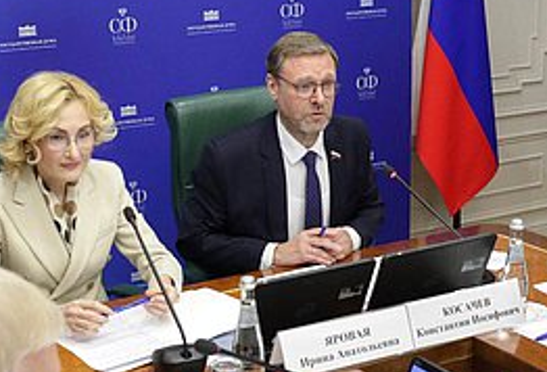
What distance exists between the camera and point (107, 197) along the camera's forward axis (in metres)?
2.78

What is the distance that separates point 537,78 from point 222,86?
6.29 ft

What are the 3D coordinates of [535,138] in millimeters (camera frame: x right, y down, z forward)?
(1344, -239, 5297)

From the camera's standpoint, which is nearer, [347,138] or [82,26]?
[347,138]

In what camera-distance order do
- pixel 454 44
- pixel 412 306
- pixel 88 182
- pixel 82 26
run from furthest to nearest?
pixel 454 44 → pixel 82 26 → pixel 88 182 → pixel 412 306

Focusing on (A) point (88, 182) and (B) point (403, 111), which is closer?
(A) point (88, 182)

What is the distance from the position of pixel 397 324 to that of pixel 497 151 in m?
3.21

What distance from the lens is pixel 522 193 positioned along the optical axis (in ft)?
17.5

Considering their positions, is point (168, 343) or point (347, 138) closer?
point (168, 343)

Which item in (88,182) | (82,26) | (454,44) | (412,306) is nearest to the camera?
(412,306)

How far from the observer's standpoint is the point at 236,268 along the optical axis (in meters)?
2.83

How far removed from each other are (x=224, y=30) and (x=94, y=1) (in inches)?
20.7

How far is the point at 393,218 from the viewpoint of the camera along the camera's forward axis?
180 inches

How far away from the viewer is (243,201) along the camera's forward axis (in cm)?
295

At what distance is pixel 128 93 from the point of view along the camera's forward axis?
3835 millimetres

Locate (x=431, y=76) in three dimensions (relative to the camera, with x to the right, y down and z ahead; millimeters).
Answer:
(683, -473, 4492)

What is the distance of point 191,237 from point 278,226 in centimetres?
26

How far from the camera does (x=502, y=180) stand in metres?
5.24

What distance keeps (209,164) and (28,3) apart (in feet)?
3.60

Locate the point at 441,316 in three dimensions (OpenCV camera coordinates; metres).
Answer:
(0.34, 0.27, 2.08)

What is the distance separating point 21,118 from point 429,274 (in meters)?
1.09

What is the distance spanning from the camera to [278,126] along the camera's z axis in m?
3.02

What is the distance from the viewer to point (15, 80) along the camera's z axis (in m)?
3.63
